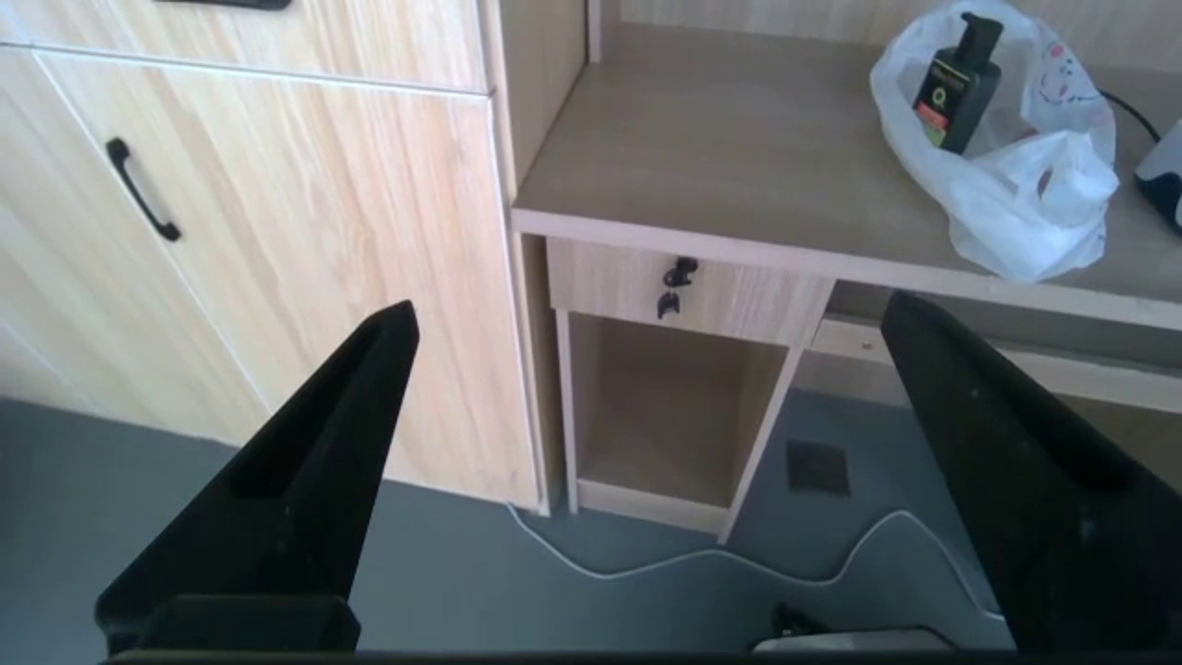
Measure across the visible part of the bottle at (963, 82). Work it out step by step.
True size ≈ 5.9 cm
Endpoints: (929, 68), (992, 94)
Size in the image = sqrt((992 - 929)^2 + (94 - 68)^2) = 68 px
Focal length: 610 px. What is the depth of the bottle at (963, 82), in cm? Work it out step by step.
Depth = focal length * true size / size in the image = 610 * 5.9 / 68 = 52.9 cm
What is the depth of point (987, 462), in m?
0.097
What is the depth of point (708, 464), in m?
0.963
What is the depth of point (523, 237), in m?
0.583
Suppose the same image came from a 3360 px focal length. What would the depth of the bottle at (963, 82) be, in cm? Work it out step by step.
Depth = focal length * true size / size in the image = 3360 * 5.9 / 68 = 291.5 cm
